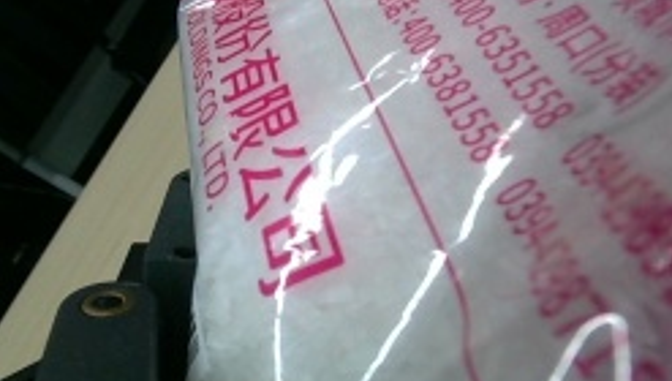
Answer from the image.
1. Quick check: how far is the surface at (x=292, y=319) from the surface at (x=452, y=39) in centimetres?
4.7 centimetres
2. Need depth of the surface at (x=452, y=39) from the camera. Answer in centimetres.
8.8 centimetres
3. Give me the range from the camera to the surface at (x=401, y=257). Answer in centimetres.
7.0 centimetres
